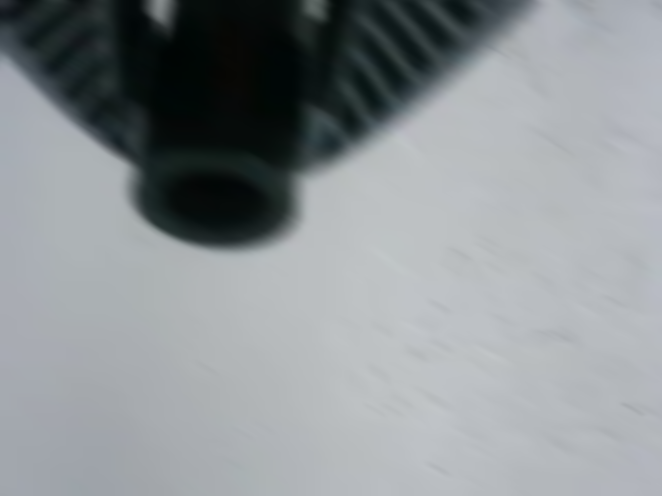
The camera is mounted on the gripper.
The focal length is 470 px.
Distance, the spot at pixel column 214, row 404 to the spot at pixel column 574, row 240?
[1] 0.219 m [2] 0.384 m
[1]
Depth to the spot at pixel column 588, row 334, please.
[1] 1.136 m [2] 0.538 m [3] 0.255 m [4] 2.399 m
[3]
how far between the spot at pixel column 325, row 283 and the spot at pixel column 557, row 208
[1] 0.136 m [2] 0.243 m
[1]
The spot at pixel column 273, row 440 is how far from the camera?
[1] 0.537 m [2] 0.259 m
[2]
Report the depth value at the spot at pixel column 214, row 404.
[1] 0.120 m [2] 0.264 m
[2]
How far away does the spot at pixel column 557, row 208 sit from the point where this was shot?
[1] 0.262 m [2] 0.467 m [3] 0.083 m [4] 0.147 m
[1]
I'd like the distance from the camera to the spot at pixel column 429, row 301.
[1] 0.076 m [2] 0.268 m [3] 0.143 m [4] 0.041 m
[2]
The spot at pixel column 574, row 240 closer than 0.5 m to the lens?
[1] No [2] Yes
[2]
